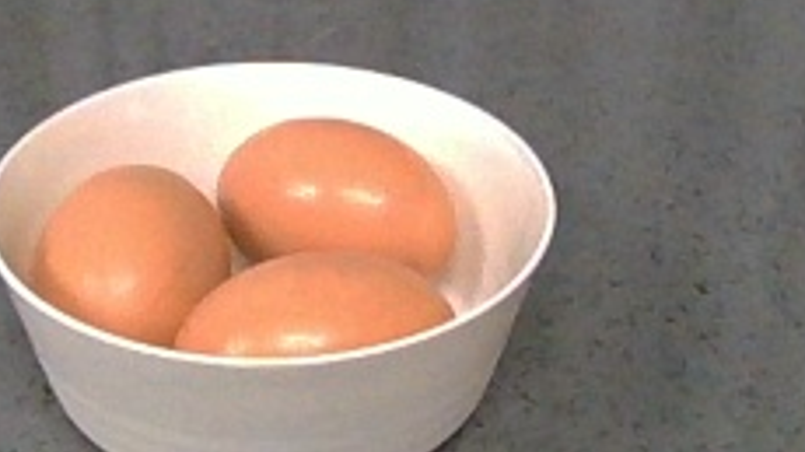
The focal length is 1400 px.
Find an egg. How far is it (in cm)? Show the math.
Location: (320, 183)
Edges: (218, 183), (452, 203)
Size in pixels = sqrt((452 - 218)**2 + (203 - 183)**2) = 235 px
Real size ~ 5.4 cm
Depth = focal length * real size / size in pixels = 1400 * 5.4 / 235 = 32.2 cm
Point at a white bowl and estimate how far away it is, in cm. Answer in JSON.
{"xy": [271, 429], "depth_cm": 25.6}
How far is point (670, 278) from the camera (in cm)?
35.0
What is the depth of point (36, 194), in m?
0.304
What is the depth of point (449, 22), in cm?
48.7
